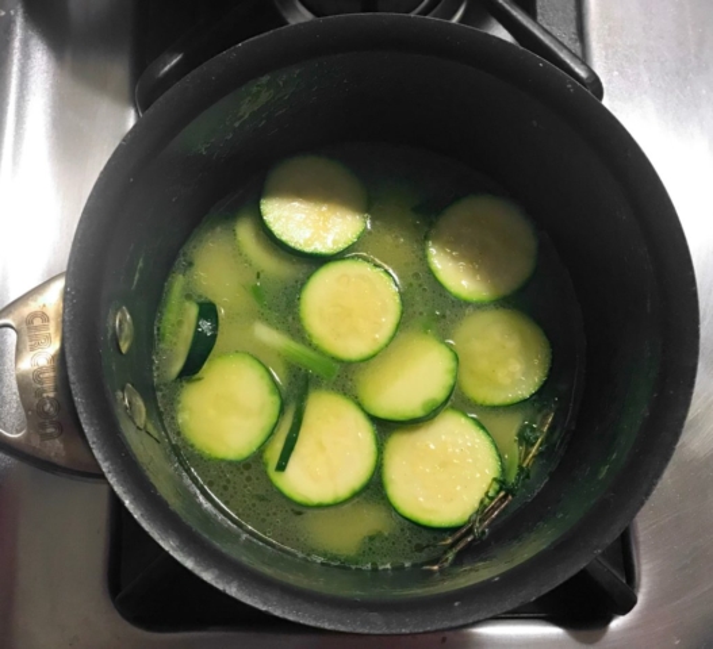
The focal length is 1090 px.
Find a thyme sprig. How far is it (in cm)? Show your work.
Pixel: (498, 491)
Edge pixels: (437, 571), (554, 409)
Size in the image = √((554 − 437)² + (571 − 409)²) = 200 px
Physical size ≈ 8.2 cm
Distance from the camera = focal length × physical size ÷ size in the image = 1090 × 8.2 ÷ 200 = 44.7 cm
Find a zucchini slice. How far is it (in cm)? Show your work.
Pixel: (440, 469)
Edge pixels: (388, 499), (491, 440)
Size in the image = √((491 − 388)² + (499 − 440)²) = 119 px
Physical size ≈ 4.9 cm
Distance from the camera = focal length × physical size ÷ size in the image = 1090 × 4.9 ÷ 119 = 44.9 cm
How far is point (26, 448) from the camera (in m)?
0.417
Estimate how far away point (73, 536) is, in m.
0.458
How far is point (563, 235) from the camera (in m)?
0.478
